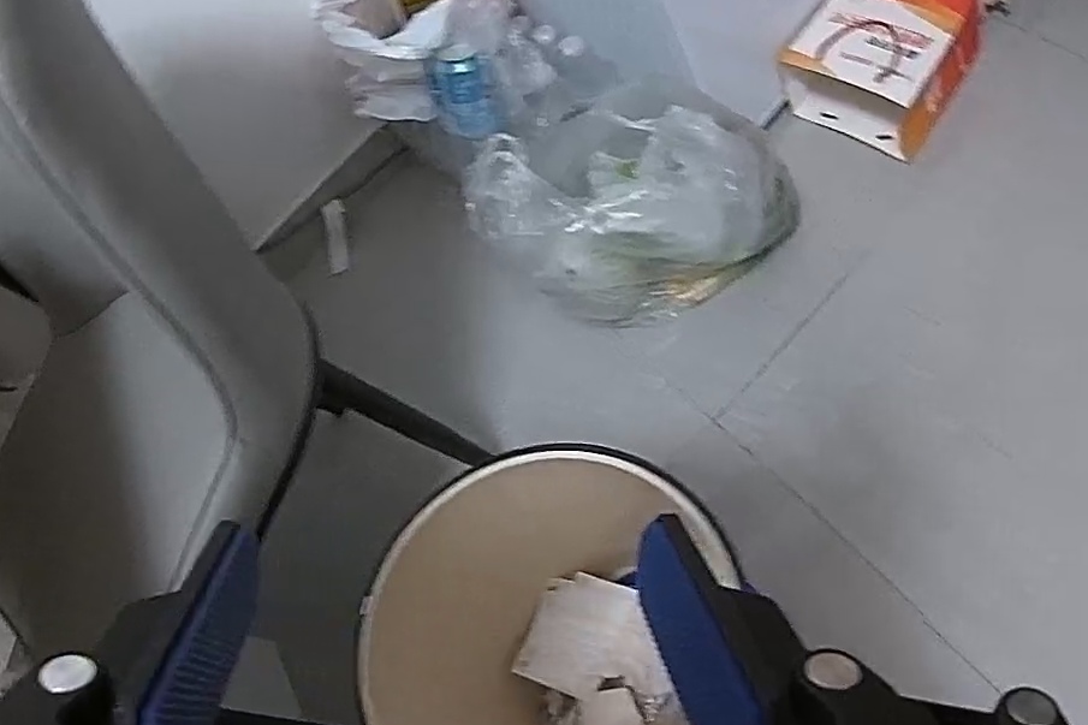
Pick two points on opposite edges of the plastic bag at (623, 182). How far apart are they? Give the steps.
Physical size ≈ 27.6 cm
Endpoints: (593, 105), (675, 311)
Size in pixels = √((675 - 593)² + (311 - 105)²) = 222 px
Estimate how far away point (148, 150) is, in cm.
46.8
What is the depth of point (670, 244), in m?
0.78
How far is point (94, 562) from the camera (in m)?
0.57
